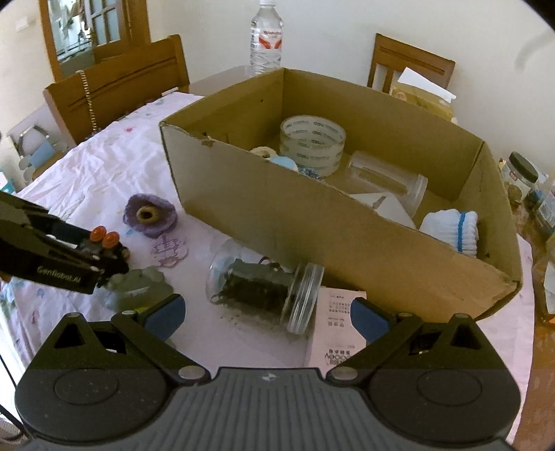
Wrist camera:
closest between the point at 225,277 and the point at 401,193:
point at 225,277
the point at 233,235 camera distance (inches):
9.4
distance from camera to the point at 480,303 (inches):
4.8
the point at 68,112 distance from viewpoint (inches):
14.5
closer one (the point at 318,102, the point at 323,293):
point at 323,293
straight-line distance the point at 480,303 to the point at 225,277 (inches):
7.1
